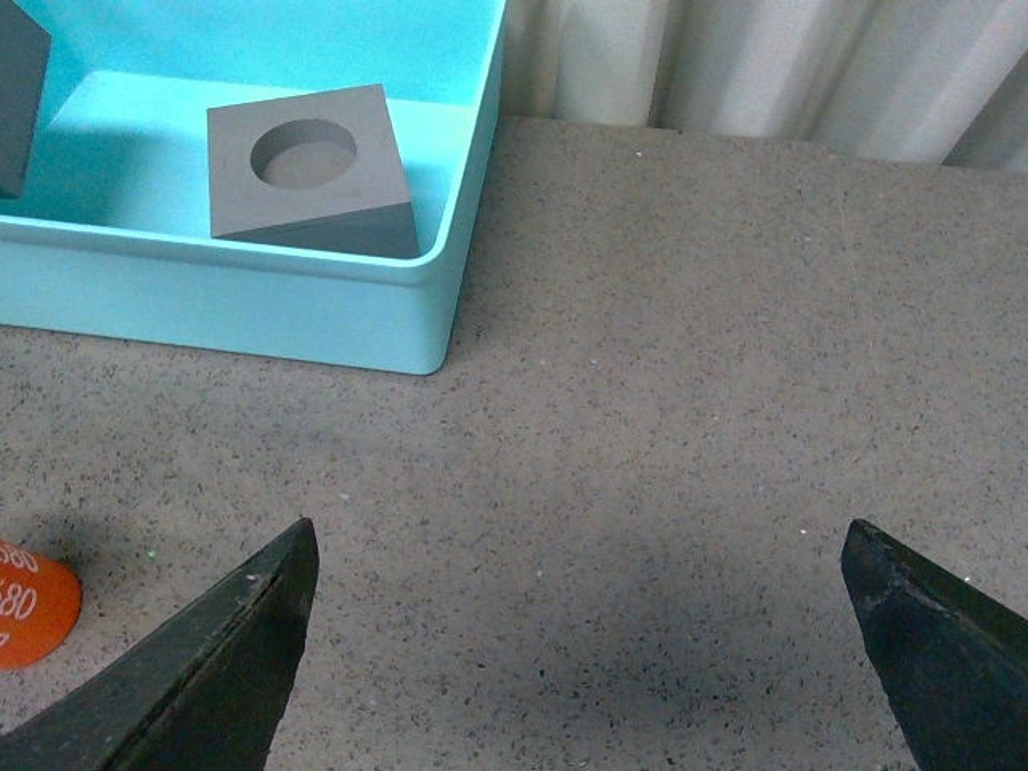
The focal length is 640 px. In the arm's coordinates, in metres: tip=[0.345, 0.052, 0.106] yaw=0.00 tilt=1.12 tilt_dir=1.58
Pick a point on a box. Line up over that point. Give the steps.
Box: at (108, 249)
Spot straight below the gripper: (533, 713)
Error right in the picture ≈ -0.179 m
Error up in the picture ≈ 0.158 m
Picture right, in the arm's axes = (cos(yaw), sin(yaw)) = (cos(0.00), sin(0.00)) = (1.000, 0.000)
Picture up, in the arm's axes = (-sin(yaw), cos(yaw)) = (0.000, 1.000)
Move = error right × picture right + error up × picture up = -0.179 × (1.000, 0.000) + 0.158 × (0.000, 1.000) = (-0.179, 0.158) m
Goal = tip + move = (0.345, 0.052) + (-0.179, 0.158) = (0.166, 0.210) m
Distance to move = √((-0.179)² + 0.158²) = 0.239 m
Lined up before the move (within 0.02 m)? 0.239 ≥ 0.02, so no
